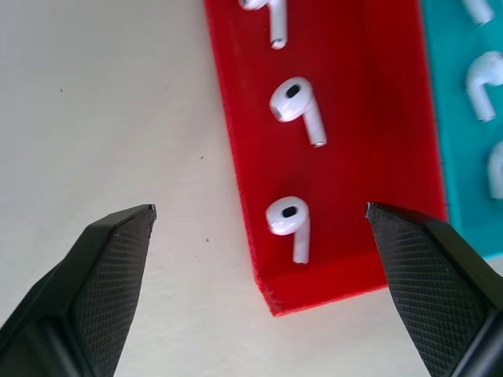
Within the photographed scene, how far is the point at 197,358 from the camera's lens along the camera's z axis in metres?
0.16

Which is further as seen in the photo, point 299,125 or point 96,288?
point 299,125

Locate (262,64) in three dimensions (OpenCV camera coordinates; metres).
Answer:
(0.008, -0.065, 0.161)

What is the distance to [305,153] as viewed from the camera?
6.38 inches

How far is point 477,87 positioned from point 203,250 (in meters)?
0.17

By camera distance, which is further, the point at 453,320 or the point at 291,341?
the point at 291,341

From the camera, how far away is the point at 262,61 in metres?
0.16

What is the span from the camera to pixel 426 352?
0.234ft

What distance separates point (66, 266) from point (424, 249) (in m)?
0.08

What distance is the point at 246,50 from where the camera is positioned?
160 millimetres

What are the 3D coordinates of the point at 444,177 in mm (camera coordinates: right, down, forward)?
(80, -4, 125)

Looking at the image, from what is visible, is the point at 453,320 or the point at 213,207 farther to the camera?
the point at 213,207

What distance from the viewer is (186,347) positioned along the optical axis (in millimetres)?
162

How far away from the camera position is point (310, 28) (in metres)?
0.16

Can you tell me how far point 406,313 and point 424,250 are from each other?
0.062 feet

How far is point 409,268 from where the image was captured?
7.9 centimetres

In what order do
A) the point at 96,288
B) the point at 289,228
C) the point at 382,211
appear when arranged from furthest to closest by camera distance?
the point at 289,228 > the point at 382,211 > the point at 96,288

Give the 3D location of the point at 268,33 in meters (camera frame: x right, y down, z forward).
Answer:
(0.011, -0.081, 0.161)

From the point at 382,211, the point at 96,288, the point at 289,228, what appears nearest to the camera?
the point at 96,288

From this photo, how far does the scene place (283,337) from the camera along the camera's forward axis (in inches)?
6.50

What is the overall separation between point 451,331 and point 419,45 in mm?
111

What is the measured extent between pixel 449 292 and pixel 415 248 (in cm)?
1.3

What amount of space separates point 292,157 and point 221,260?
2.59 inches
